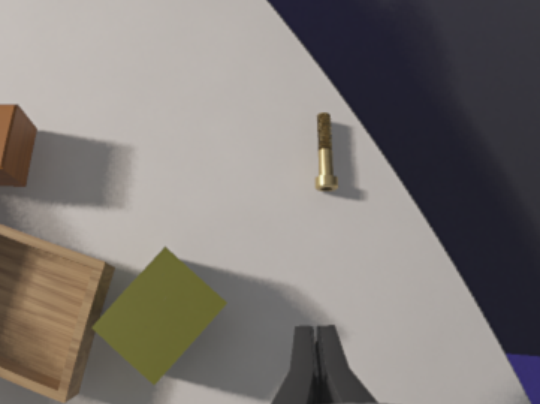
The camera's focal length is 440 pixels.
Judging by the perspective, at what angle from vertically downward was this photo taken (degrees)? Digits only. 17
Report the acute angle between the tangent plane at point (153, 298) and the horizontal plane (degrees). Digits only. 0
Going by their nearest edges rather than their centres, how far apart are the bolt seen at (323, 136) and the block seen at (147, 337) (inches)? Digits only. 3.0
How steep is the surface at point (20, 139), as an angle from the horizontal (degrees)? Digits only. 90
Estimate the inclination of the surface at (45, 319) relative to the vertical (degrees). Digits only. 90
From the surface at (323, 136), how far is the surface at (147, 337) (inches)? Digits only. 5.3
